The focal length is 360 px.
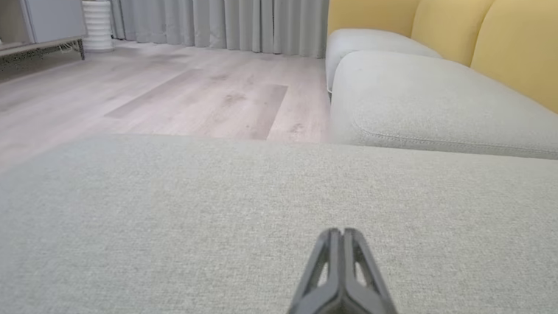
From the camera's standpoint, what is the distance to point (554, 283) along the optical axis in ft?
0.69

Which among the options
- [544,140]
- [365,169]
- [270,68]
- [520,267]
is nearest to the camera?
[520,267]

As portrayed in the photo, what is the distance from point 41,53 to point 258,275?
330.9 cm

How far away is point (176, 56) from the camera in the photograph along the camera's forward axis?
10.570 feet

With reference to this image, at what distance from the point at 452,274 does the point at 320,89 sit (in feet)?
7.43

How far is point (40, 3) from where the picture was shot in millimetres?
2375

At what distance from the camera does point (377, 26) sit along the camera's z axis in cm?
269.0

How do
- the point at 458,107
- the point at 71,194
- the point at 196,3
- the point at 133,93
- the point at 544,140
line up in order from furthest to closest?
the point at 196,3, the point at 133,93, the point at 458,107, the point at 544,140, the point at 71,194

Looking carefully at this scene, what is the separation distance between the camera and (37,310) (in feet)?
0.70

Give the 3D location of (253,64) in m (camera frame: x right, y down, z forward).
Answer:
(-0.190, -0.732, 3.100)

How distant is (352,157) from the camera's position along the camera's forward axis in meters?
0.41

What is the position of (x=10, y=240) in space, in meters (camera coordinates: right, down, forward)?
(-0.189, 0.060, 0.276)

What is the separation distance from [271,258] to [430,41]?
2225 millimetres

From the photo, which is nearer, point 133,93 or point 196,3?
point 133,93

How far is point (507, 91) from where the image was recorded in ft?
3.09

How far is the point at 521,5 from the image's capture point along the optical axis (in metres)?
1.20

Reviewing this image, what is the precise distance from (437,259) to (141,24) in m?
3.98

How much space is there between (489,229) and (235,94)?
1992 millimetres

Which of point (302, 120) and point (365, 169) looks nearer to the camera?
point (365, 169)

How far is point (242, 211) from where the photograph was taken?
298mm

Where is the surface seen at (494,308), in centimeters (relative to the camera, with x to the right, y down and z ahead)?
(13.3, 9.3, 19.5)

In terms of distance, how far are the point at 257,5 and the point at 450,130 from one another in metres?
3.25

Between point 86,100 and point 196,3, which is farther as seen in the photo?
point 196,3
